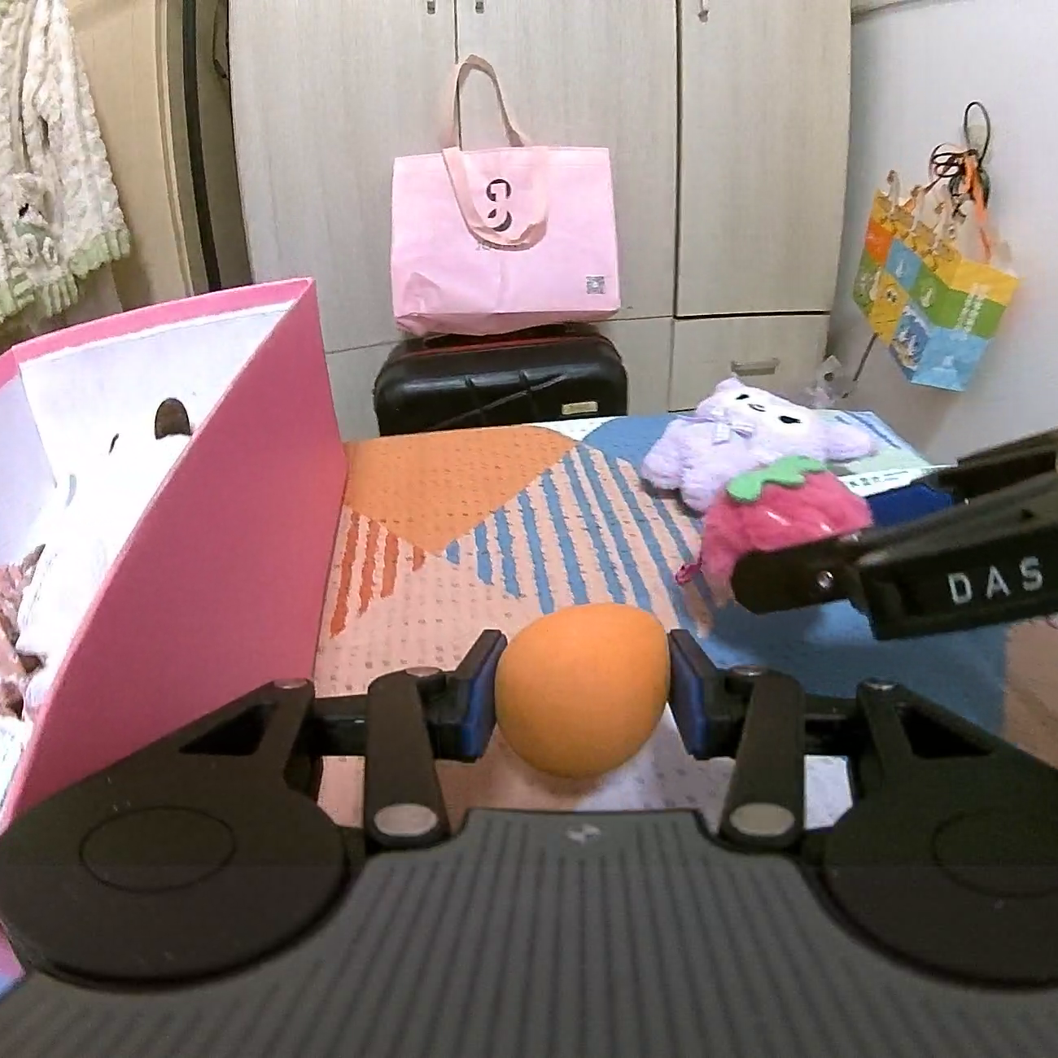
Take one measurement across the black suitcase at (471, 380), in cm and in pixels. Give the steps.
Real span ~ 34.1 cm
Edges: (374, 390), (623, 367)
Apparent span = sqrt((623 - 374)**2 + (390 - 367)**2) = 250 px
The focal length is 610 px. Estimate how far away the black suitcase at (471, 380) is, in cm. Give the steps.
Depth = focal length * real span / apparent span = 610 * 34.1 / 250 = 83.2 cm
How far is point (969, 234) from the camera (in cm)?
61.2
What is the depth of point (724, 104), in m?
0.820
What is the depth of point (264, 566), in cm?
16.2
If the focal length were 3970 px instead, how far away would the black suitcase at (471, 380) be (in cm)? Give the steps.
Depth = focal length * real span / apparent span = 3970 * 34.1 / 250 = 541.5 cm
